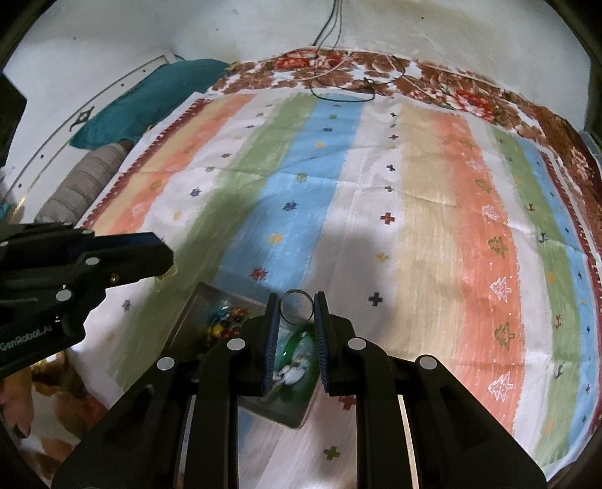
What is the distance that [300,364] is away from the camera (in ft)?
0.69

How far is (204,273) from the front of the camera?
0.29 m

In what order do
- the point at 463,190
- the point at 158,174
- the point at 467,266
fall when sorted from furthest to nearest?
the point at 158,174
the point at 463,190
the point at 467,266

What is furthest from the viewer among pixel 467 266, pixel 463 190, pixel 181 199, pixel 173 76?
pixel 173 76

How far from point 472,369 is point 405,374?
218 millimetres

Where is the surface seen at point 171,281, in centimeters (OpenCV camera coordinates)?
(-17.8, 4.9, 28.1)

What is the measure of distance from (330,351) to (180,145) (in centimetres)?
61.7

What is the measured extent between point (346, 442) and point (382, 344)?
111 millimetres

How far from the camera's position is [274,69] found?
706 mm

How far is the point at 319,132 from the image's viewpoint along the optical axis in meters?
0.45

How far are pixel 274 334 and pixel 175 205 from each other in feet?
1.22

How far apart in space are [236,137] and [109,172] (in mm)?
416

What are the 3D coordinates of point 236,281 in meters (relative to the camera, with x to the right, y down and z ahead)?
(-0.079, 0.044, 0.280)

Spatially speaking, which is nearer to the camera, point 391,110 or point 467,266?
point 467,266

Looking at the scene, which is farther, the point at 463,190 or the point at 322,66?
the point at 322,66

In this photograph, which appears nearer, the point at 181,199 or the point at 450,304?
the point at 450,304

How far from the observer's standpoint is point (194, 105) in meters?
0.67

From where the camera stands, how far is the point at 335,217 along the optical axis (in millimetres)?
314

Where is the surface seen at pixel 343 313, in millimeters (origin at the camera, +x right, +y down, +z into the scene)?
(47, 74, 243)

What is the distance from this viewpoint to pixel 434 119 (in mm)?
453

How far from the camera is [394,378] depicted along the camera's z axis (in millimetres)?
62

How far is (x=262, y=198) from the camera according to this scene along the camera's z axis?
0.36 meters

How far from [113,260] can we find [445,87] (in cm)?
89.5
